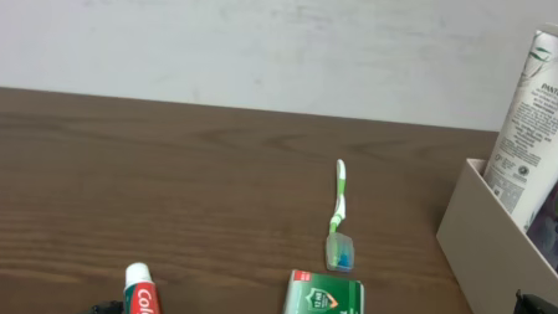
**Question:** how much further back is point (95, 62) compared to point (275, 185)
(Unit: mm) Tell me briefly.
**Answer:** The camera's distance to point (95, 62) is greater than its distance to point (275, 185) by 143 mm.

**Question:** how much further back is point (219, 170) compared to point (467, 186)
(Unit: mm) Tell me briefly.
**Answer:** The camera's distance to point (219, 170) is greater than its distance to point (467, 186) by 129 mm.

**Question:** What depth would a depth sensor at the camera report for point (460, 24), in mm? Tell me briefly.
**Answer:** Seen from the camera, point (460, 24) lies at a depth of 561 mm.

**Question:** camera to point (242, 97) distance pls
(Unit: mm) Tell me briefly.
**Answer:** The distance between the lens and point (242, 97) is 613 mm.

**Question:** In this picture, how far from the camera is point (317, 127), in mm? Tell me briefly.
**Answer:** Measured from the camera, point (317, 127) is 590 mm away.

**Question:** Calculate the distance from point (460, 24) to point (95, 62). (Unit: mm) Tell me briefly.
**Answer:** A straight line from point (460, 24) to point (95, 62) would be 516 mm long.

